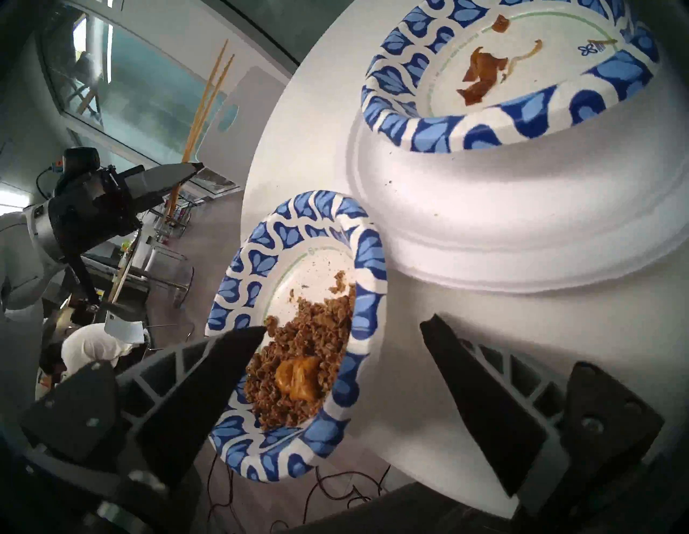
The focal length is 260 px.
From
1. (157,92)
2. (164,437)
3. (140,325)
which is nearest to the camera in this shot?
(164,437)

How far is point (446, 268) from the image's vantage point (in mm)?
107

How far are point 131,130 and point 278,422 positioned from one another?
11.993 ft

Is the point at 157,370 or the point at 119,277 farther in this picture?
the point at 119,277

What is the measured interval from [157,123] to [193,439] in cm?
297.8

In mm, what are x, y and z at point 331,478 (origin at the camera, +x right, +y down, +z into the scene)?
(-40, 909, 976)

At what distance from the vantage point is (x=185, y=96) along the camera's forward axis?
1.599 m

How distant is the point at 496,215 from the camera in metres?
0.117

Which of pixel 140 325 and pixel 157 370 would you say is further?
pixel 140 325

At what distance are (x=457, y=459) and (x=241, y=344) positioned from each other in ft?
0.329

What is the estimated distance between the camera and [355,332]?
107mm

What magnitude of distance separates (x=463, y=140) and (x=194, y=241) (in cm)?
429.5

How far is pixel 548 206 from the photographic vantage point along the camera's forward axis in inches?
3.96

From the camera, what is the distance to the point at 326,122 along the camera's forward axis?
314 millimetres

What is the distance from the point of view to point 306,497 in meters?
1.011

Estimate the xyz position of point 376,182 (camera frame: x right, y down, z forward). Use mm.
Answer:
(25, -55, 184)

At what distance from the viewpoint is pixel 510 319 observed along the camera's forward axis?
4.11 inches

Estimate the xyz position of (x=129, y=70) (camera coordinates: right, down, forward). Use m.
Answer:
(-1.459, -1.306, 1.408)

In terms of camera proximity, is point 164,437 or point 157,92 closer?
point 164,437

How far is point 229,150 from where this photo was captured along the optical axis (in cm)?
88.9

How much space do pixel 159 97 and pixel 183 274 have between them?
2.451 metres

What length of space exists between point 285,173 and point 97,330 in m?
2.311

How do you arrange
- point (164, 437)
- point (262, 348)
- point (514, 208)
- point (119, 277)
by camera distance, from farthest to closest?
point (119, 277) → point (262, 348) → point (514, 208) → point (164, 437)
